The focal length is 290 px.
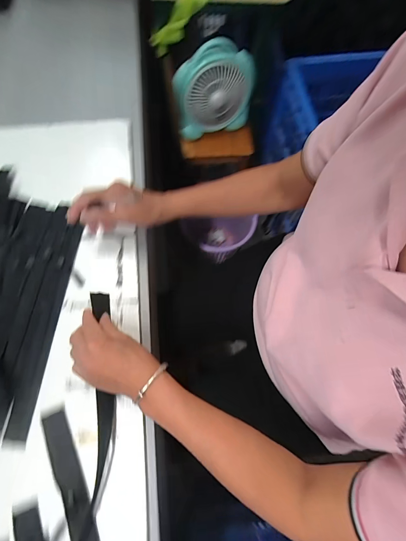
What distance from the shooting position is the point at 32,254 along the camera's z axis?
45.5cm

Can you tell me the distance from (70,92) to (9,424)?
925 millimetres

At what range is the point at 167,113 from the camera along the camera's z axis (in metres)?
1.092

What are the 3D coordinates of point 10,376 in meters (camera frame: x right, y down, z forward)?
(-0.269, 0.148, 0.408)

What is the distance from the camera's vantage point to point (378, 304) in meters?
0.245

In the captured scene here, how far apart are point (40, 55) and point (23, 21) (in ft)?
0.276

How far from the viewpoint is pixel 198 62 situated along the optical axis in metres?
0.762

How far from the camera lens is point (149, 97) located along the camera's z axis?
3.293 ft

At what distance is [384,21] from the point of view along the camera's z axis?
1.212 meters

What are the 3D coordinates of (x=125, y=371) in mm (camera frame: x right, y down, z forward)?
(-91, 118, 343)

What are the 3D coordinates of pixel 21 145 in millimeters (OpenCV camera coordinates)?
(-358, -245, 574)

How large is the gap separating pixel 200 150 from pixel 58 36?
1.537ft

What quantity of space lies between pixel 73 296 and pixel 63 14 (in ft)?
2.426

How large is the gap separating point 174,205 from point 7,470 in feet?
1.367

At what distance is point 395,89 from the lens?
233mm

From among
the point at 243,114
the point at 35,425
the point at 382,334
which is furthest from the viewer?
the point at 243,114

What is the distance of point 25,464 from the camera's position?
374 mm

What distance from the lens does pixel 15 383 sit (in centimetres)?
40.7

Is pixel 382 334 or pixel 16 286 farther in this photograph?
pixel 16 286

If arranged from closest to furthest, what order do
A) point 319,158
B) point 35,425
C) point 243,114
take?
point 319,158 → point 35,425 → point 243,114

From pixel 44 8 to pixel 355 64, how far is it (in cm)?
85.0

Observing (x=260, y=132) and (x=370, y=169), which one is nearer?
(x=370, y=169)

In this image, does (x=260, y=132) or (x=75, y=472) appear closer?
(x=75, y=472)
